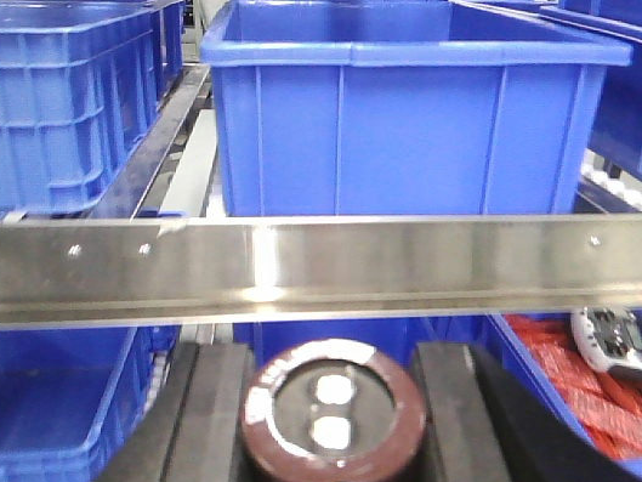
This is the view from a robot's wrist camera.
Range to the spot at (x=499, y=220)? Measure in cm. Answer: approx. 54.6 cm
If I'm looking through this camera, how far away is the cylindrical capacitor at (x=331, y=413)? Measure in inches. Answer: approx. 3.6 in
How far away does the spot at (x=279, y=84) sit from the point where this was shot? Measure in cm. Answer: approx. 51.8 cm
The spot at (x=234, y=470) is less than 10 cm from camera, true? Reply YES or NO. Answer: YES
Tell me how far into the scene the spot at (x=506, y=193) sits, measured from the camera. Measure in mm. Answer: approx. 554 mm
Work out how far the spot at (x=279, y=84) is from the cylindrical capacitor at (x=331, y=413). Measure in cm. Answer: approx. 45.8 cm
